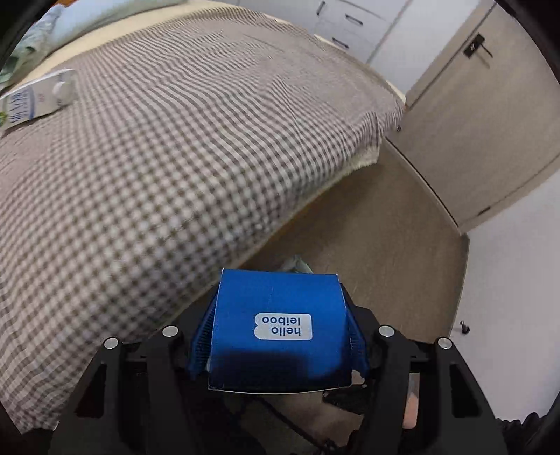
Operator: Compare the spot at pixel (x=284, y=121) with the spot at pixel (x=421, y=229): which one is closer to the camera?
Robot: The spot at pixel (x=284, y=121).
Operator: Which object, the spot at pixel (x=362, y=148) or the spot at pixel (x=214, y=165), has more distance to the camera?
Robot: The spot at pixel (x=362, y=148).
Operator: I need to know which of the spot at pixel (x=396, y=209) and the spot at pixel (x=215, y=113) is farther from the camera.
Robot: The spot at pixel (x=396, y=209).
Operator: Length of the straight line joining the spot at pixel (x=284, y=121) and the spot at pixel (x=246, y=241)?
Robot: 16.1 cm.
